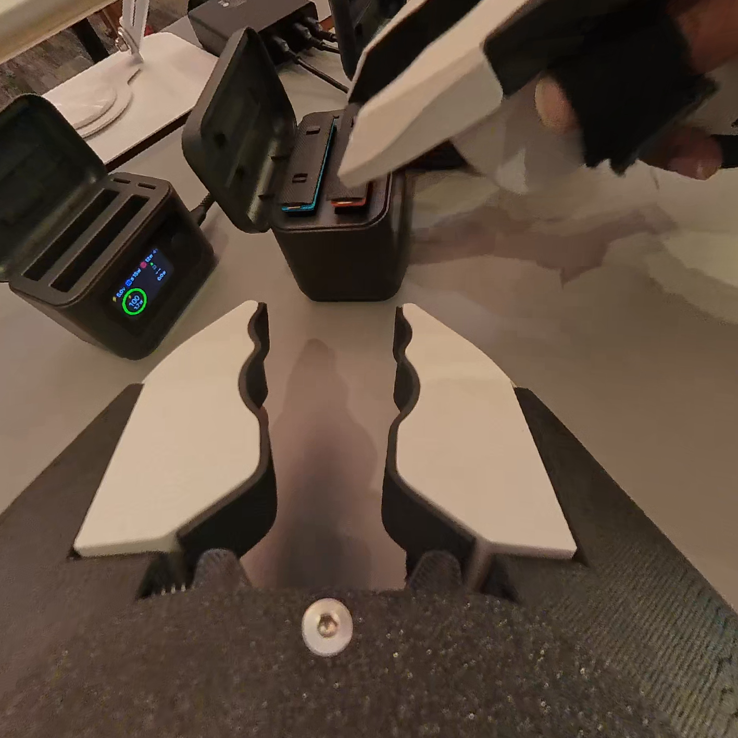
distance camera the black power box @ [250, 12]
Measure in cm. Maybe 30 cm.
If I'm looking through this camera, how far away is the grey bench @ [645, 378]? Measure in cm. The camera is 16 cm from the grey bench @ [645, 378].
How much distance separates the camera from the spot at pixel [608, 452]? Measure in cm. The spot at pixel [608, 452] sits about 15 cm away.
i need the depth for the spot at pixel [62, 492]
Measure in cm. 7 cm or so.
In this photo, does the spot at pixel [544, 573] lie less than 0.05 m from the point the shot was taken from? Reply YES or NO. NO
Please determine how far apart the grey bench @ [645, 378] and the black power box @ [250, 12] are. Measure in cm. About 37 cm.
